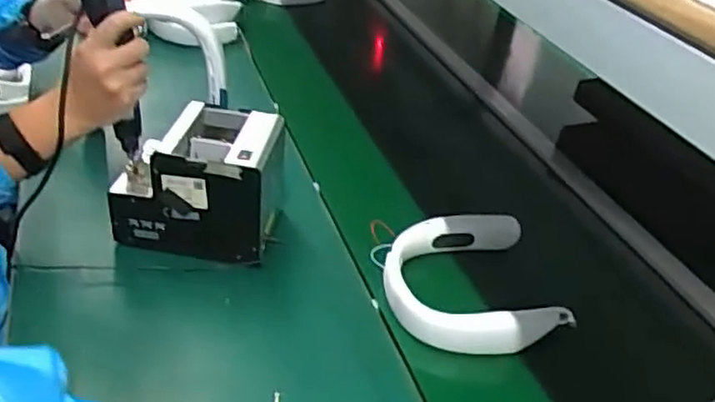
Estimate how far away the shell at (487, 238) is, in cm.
78.8
